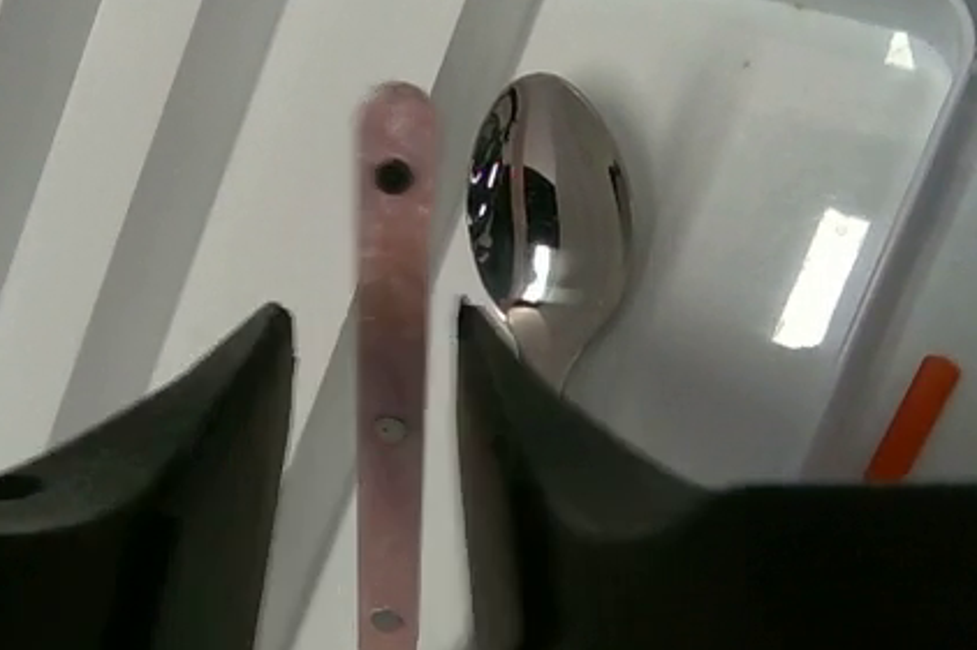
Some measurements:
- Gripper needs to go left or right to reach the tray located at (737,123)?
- Right
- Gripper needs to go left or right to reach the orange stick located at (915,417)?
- Right
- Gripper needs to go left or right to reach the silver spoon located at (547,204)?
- Right
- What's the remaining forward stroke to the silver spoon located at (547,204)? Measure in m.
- 0.048 meters
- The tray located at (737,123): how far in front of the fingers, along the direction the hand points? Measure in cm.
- 6.7 centimeters
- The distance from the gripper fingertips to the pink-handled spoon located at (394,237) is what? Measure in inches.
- 1.3 inches
